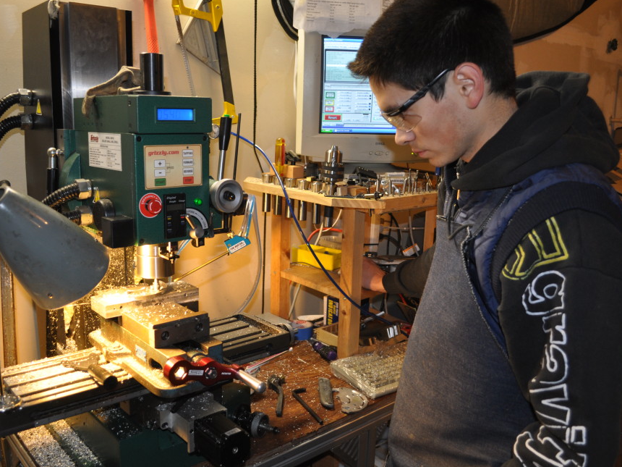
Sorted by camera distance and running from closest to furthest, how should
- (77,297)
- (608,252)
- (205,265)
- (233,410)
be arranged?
(608,252)
(77,297)
(233,410)
(205,265)

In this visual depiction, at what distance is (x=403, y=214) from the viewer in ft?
7.82

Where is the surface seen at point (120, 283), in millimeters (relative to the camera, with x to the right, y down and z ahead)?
(-450, 118, 1323)

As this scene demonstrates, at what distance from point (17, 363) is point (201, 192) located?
83cm

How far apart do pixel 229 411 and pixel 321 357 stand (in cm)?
52

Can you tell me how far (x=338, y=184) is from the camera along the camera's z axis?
1.61m

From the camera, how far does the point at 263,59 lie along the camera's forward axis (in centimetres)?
197

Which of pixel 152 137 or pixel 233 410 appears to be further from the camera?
pixel 233 410

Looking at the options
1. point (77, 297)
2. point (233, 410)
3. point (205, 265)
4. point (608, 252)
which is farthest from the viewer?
point (205, 265)

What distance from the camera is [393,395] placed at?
152cm

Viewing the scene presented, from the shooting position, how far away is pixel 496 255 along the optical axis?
92cm

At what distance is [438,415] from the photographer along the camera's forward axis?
1102 mm

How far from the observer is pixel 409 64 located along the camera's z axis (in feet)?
3.20

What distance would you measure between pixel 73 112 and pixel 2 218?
46cm

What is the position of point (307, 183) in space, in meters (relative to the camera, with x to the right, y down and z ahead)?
(-0.01, -0.15, 1.72)

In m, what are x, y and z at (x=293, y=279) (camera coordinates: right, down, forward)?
(-0.06, 0.15, 1.86)

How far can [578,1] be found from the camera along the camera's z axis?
9.27ft

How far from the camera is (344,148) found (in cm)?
191

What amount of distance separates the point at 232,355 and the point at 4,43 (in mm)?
1010

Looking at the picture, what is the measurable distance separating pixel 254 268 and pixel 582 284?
4.76 feet

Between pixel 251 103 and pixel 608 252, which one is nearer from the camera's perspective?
pixel 608 252

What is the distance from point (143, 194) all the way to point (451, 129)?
577 millimetres

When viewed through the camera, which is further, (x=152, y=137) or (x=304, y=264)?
(x=304, y=264)
